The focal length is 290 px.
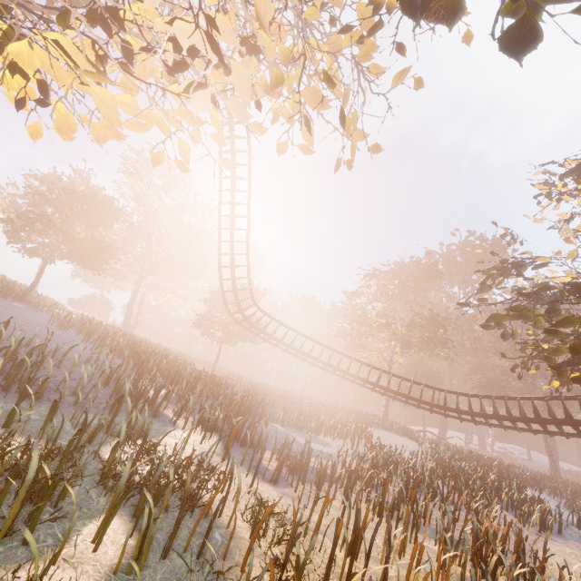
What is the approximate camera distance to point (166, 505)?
219 inches

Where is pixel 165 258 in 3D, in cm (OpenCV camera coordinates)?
(-1595, -412, 3712)

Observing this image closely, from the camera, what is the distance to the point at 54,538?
13.0ft

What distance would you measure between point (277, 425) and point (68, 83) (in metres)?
17.1

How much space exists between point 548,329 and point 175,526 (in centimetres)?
1160

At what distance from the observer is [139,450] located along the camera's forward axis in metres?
5.92

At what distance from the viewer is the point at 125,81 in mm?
5363

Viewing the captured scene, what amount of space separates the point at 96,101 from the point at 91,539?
6346 millimetres

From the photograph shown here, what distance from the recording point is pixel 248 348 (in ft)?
210

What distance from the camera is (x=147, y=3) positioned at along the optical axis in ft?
11.3

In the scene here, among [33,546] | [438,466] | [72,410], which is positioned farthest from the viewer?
[438,466]

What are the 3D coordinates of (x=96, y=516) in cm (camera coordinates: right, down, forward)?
(-309, 361, 462)

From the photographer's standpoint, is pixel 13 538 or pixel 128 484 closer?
pixel 13 538

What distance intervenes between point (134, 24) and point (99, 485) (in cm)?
790

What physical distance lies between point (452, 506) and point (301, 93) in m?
16.0

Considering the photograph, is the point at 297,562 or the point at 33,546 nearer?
the point at 33,546

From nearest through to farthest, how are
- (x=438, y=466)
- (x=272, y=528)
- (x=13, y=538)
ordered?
(x=13, y=538)
(x=272, y=528)
(x=438, y=466)

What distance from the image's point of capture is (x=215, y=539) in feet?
16.9

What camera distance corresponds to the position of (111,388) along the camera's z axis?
10.6 meters

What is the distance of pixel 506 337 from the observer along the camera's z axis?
1195 cm

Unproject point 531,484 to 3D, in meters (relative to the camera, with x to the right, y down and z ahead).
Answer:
(23.43, 18.84, 28.23)

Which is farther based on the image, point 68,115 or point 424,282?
point 424,282

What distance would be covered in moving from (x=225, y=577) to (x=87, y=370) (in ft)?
32.9
